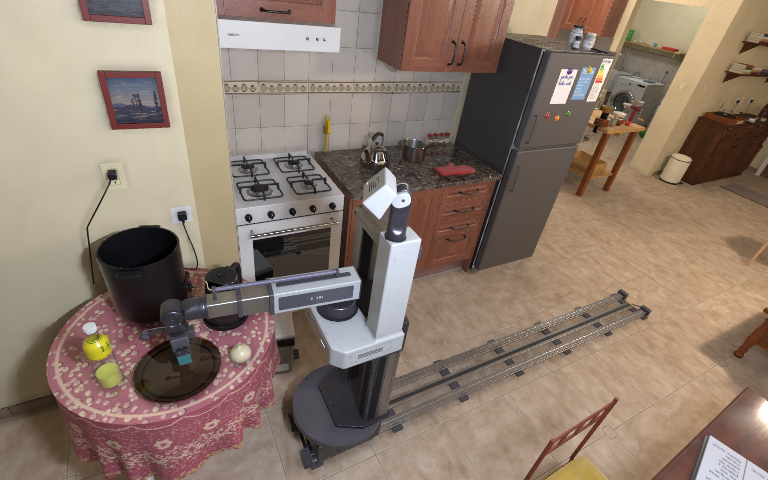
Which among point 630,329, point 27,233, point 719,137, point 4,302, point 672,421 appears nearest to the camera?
point 27,233

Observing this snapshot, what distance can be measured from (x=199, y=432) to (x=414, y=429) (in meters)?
1.13

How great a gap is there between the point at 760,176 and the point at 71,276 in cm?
880.4

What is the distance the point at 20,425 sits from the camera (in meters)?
1.88

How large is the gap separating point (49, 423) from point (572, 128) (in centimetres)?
346.4

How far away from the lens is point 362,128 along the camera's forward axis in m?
2.79

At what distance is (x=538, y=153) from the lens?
276.7cm

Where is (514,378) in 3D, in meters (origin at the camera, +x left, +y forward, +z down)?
(-0.810, 2.479, 0.859)

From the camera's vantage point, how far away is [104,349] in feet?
4.16

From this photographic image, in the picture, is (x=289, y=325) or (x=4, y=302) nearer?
(x=4, y=302)

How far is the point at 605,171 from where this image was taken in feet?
16.39

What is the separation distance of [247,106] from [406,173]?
1044 mm

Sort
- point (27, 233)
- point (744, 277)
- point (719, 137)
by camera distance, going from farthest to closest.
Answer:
point (719, 137)
point (744, 277)
point (27, 233)

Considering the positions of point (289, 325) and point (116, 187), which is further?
point (289, 325)

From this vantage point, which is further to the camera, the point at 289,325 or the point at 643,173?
the point at 643,173

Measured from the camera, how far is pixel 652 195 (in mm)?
5177

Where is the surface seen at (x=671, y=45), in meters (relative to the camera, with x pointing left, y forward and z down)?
(-5.208, 7.240, -3.523)

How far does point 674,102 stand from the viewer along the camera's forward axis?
5.26m

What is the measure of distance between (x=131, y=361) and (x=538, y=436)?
200.4cm

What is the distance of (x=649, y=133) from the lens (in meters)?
5.59

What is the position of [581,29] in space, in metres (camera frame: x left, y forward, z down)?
(-1.272, 2.574, -1.356)

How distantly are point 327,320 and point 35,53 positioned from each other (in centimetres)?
127.0

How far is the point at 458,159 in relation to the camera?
2.93 m
